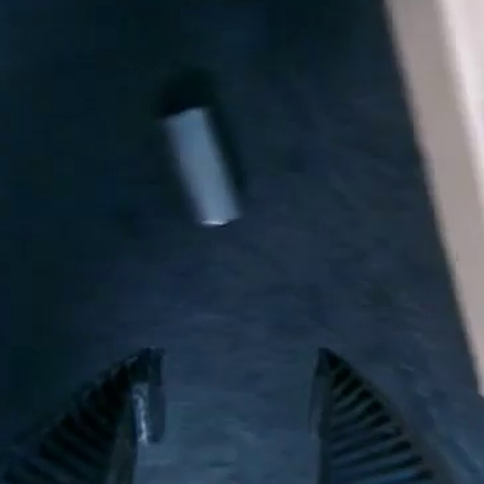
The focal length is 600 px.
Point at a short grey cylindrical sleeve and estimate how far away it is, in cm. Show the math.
Location: (199, 159)
Edge pixels: (182, 111), (222, 225)
Size in pixels = sqrt((222 - 182)**2 + (225 - 111)**2) = 121 px
Actual size ~ 3.8 cm
Depth = focal length * actual size / size in pixels = 600 * 3.8 / 121 = 18.8 cm
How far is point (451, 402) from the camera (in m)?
0.237
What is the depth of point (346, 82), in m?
0.204
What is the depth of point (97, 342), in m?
0.214
